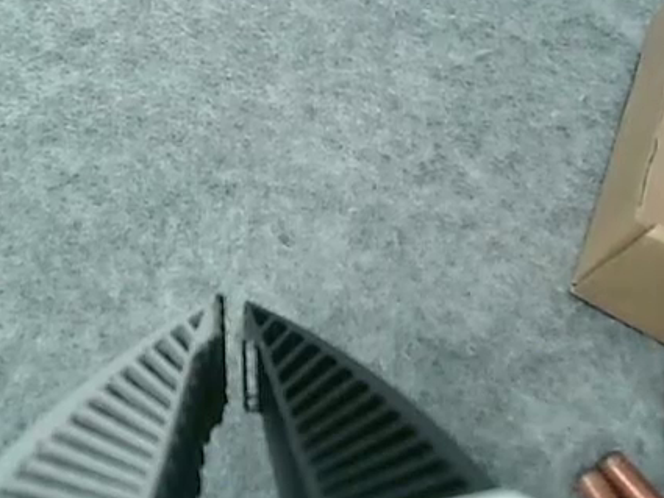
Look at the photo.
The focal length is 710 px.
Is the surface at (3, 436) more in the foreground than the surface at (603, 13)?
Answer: yep
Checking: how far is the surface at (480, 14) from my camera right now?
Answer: 32.4cm
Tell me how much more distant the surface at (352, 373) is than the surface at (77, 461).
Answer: 2.3cm
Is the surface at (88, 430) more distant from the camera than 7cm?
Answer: yep
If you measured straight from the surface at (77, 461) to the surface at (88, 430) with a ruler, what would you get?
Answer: 0.8cm
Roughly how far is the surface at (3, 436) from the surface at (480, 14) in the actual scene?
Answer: 25.8cm
